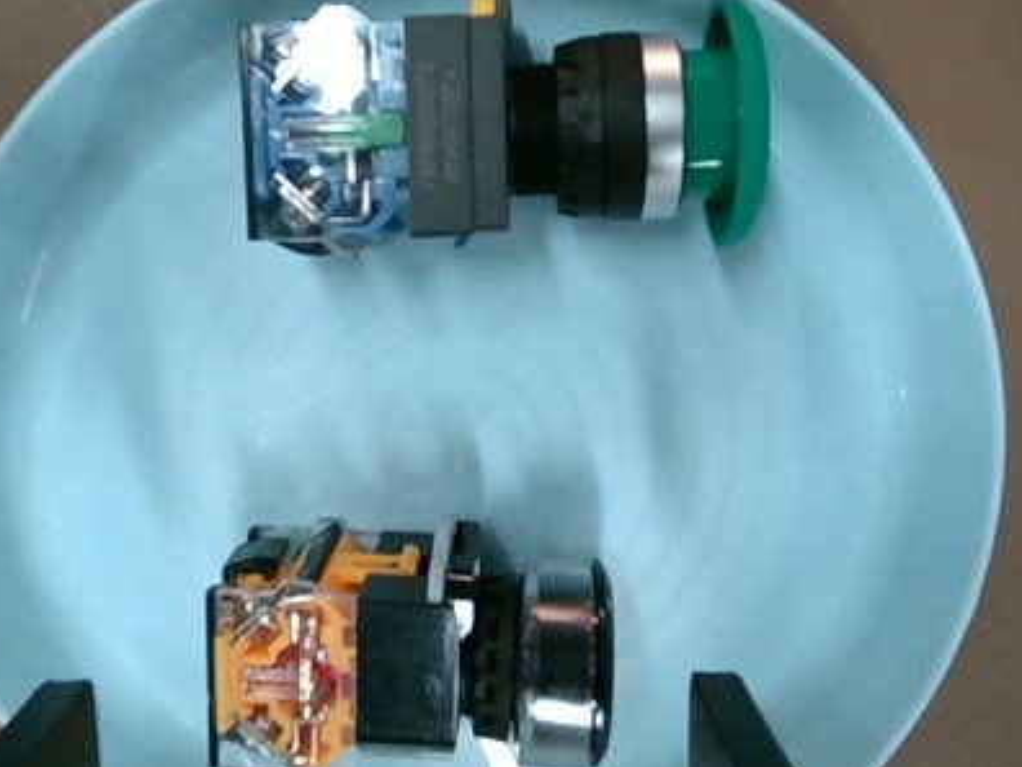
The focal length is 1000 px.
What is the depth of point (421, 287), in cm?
18.3
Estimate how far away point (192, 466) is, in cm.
18.8
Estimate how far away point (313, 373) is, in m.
0.186
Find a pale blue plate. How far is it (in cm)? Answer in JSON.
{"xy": [91, 337], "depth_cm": 18.3}
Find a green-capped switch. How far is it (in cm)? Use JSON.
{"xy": [481, 127], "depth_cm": 15.0}
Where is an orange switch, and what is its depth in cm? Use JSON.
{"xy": [406, 649], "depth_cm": 16.3}
